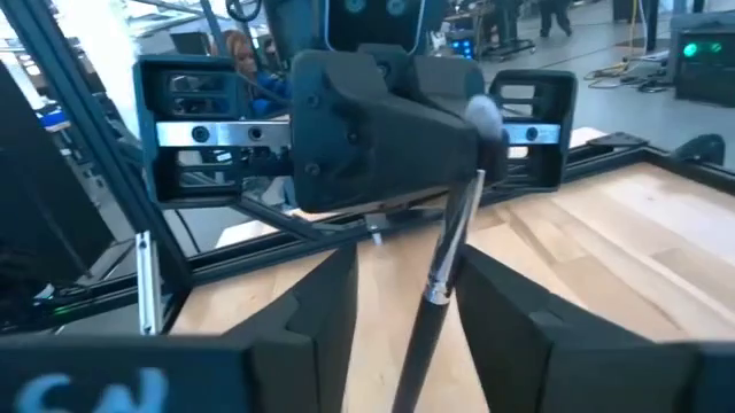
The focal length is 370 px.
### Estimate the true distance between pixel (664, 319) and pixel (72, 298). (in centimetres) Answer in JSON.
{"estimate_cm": 78.1}

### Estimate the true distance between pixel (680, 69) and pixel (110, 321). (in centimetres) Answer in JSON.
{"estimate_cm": 391.2}

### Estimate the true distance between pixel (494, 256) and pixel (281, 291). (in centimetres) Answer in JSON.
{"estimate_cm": 28.3}

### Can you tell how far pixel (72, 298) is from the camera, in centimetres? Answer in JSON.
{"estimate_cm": 58.8}

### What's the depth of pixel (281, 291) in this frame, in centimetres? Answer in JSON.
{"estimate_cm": 50.5}

